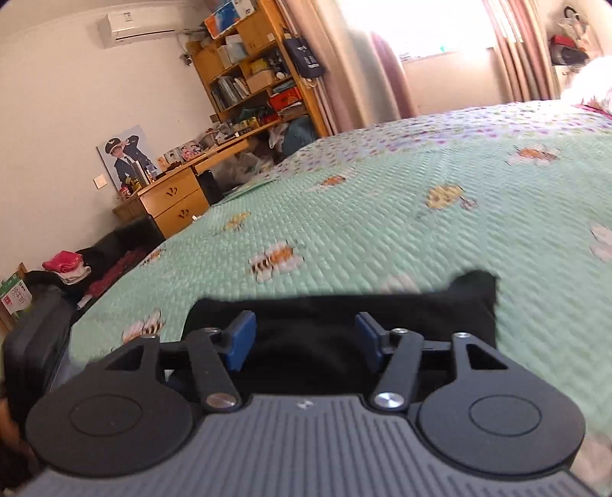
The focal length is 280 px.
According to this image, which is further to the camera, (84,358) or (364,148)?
(364,148)

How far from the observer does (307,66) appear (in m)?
1.93

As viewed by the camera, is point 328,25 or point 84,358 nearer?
point 84,358

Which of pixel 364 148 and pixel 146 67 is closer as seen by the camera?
pixel 364 148

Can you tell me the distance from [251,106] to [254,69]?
1.175 feet

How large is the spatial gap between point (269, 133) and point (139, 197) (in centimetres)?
134.8

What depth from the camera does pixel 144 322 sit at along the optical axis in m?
0.49

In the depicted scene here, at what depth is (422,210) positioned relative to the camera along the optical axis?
0.46 m

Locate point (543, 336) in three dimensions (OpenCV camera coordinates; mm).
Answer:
(210, 76, 179)

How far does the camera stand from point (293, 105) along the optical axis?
2099mm

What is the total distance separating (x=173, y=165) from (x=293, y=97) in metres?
1.09

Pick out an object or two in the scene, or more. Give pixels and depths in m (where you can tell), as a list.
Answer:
- wooden desk (172,199): 1.520 m
- pants (421,310)
- bookshelf (260,77): 2.071 m

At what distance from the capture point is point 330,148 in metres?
1.30

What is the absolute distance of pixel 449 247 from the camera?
13.75 inches

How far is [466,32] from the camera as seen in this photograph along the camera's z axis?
1491 mm

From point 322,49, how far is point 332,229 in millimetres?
2147

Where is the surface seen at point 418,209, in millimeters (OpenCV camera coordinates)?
(196, -73, 471)

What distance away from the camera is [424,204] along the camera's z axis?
1.569ft
